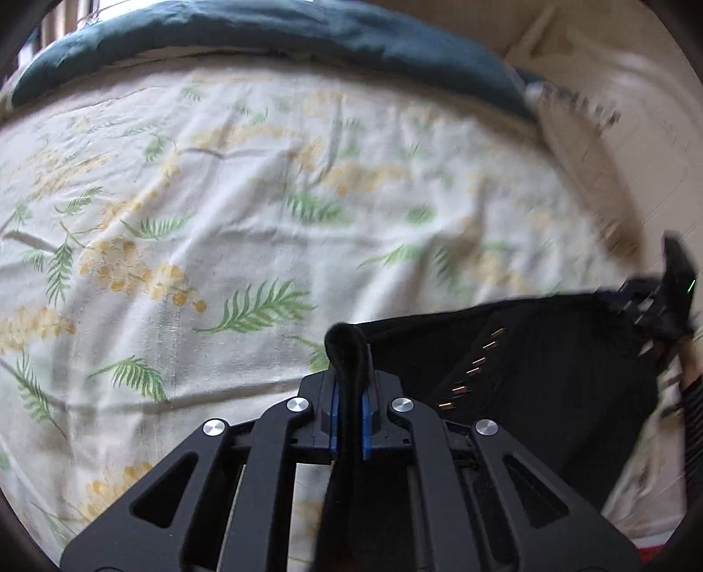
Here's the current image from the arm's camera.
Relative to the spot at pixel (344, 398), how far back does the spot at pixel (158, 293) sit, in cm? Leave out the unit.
3.8
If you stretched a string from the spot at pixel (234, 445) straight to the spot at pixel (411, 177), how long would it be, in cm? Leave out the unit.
27.3
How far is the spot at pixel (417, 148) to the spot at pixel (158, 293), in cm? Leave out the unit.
31.3
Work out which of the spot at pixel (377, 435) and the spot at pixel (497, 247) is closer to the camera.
spot at pixel (377, 435)
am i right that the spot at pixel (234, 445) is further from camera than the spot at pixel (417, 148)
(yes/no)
No
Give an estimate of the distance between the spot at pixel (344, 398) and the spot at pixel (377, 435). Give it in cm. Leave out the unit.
2.2
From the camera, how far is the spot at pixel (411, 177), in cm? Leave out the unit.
26.3
